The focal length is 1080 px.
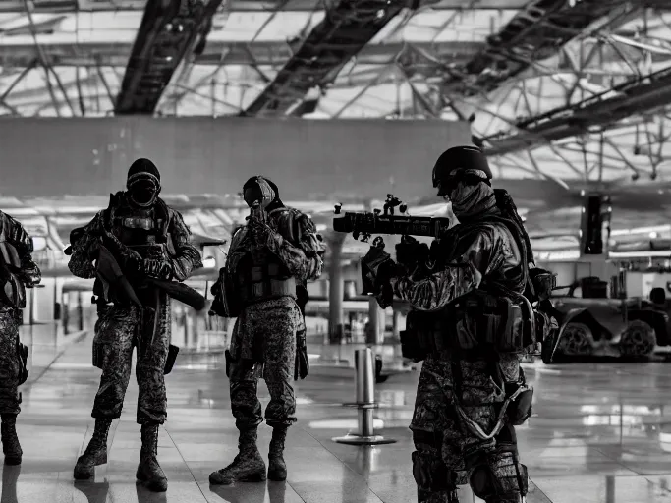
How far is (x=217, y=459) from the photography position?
8.08 meters

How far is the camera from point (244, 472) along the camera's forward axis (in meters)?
7.02

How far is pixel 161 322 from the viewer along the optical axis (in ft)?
22.9

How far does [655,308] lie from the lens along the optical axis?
21.1 metres

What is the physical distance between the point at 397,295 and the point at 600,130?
64.4 feet

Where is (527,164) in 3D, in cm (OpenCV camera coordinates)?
(453, -205, 2563)

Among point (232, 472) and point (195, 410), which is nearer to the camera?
point (232, 472)

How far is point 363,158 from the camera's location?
2000 centimetres

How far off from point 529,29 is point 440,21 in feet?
5.06

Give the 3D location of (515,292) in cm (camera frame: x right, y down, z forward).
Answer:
(81, 18, 487)

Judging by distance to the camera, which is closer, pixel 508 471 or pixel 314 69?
pixel 508 471

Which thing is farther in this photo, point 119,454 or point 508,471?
point 119,454

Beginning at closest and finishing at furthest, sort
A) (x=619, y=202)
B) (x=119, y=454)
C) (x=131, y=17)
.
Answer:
1. (x=119, y=454)
2. (x=131, y=17)
3. (x=619, y=202)

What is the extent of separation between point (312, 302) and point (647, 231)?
11961 millimetres

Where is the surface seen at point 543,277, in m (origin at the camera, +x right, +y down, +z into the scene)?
(0.99, 0.12, 5.17)

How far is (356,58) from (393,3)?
8.21ft

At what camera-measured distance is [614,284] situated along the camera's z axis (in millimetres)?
21914

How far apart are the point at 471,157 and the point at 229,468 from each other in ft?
9.89

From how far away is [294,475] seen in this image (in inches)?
290

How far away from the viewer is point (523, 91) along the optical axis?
21896 millimetres

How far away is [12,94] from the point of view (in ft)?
65.1

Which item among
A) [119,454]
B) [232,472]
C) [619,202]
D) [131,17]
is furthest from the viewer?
[619,202]

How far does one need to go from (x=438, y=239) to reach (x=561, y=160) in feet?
69.6
